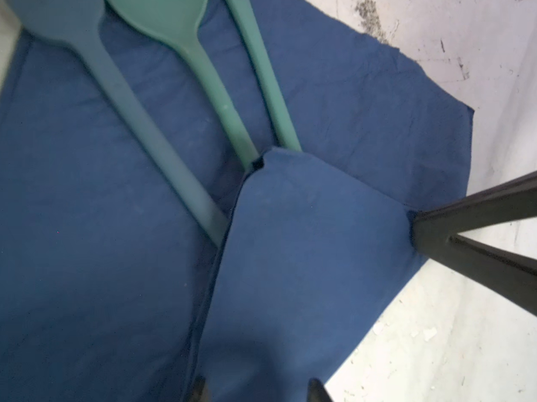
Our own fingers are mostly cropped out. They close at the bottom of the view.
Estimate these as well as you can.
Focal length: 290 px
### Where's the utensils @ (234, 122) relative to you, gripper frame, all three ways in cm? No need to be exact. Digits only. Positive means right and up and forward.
[-1, +7, +5]

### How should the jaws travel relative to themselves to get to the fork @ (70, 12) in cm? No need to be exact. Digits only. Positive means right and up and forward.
[-5, +10, +3]

